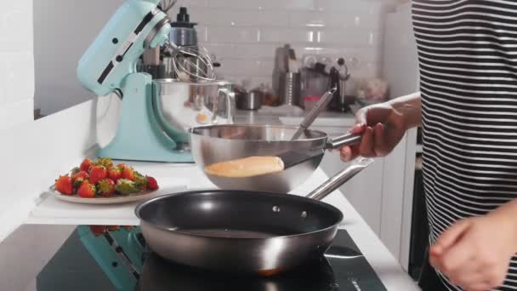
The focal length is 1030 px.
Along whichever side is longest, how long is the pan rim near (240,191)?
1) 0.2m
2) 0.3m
2

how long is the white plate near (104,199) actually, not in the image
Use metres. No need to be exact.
0.2m

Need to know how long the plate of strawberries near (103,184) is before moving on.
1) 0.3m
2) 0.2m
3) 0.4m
2

